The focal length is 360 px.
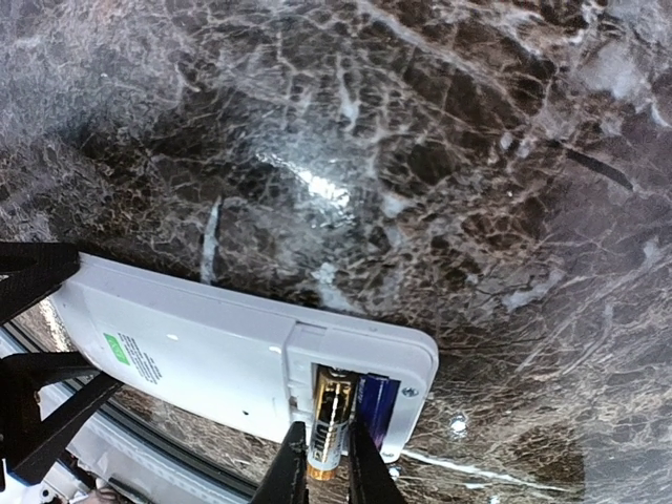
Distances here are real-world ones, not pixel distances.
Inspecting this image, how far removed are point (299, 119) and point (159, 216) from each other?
0.051 meters

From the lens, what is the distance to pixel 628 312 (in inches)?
2.60

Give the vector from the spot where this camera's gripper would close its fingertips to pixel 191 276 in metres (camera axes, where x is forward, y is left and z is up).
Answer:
(0.007, 0.040, 0.045)

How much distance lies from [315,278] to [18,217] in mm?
143

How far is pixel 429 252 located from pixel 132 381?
0.116 metres

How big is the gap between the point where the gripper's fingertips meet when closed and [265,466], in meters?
0.103

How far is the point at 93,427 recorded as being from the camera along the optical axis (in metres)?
0.252

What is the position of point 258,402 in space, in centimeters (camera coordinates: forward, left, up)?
(9.6, 1.9, -4.3)

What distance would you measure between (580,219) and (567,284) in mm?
16

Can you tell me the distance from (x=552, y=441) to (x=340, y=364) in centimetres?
8.9

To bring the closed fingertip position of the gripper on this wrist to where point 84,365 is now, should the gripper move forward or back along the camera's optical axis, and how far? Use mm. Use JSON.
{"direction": "forward", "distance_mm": 46}

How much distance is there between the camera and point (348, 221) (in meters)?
0.076

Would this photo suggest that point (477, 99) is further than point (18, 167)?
No

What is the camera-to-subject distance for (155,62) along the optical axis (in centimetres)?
6.8

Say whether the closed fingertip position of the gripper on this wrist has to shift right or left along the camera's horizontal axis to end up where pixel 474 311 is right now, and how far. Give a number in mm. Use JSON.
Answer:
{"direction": "right", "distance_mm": 34}

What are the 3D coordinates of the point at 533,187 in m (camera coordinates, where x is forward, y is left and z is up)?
(0.060, -0.040, 0.013)

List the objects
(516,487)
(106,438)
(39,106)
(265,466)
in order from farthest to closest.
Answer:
(106,438), (265,466), (516,487), (39,106)

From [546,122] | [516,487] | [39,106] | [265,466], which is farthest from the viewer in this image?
[265,466]

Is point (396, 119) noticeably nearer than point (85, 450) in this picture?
Yes

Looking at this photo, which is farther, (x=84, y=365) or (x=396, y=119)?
(x=84, y=365)

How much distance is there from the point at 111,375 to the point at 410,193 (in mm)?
134

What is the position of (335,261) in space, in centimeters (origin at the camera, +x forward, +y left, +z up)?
(8.3, -0.2, -0.2)

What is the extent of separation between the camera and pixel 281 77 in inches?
2.50

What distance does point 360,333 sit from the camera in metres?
0.082

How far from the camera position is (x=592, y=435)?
0.091 metres

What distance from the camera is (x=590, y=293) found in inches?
2.64

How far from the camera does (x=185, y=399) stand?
11.0cm
